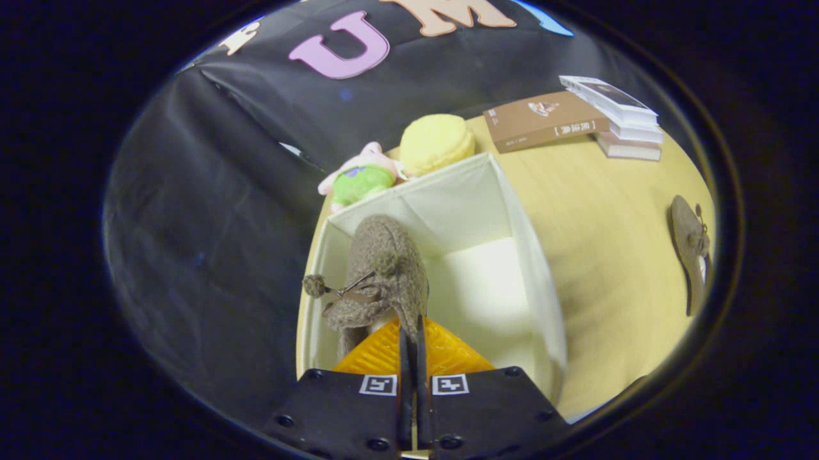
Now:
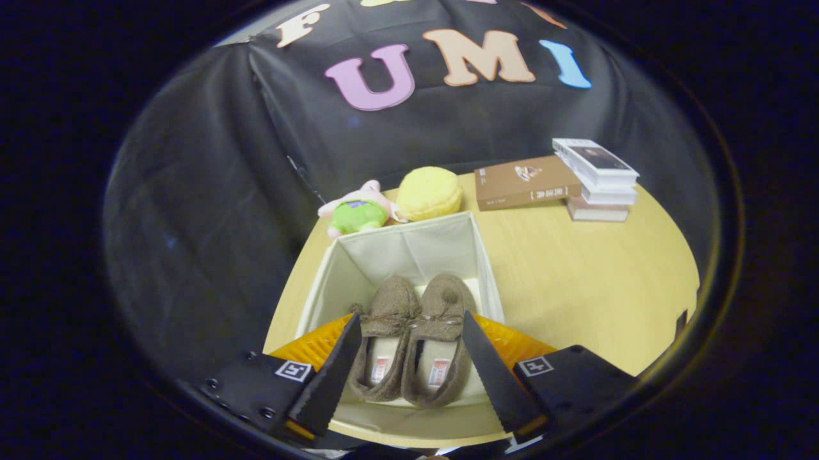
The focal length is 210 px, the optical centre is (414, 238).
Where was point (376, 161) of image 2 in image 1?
[372, 123]
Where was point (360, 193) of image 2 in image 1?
[358, 159]
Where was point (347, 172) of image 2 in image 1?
[344, 141]
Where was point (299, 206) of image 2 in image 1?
[305, 187]
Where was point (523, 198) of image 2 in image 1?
[546, 135]
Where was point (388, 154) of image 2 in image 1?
[383, 113]
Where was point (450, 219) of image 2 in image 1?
[466, 165]
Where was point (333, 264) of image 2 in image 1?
[328, 244]
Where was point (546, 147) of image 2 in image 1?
[554, 86]
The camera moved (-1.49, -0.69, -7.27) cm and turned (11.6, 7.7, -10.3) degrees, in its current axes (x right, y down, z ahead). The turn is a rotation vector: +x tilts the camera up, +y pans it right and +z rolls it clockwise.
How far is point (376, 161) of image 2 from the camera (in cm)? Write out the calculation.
In image 1: (372, 123)
Lens distortion: too large to triangulate
Estimated depth ≈ 78.0 cm
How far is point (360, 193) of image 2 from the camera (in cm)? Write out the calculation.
In image 1: (358, 159)
Lens distortion: too large to triangulate
Estimated depth ≈ 53.1 cm
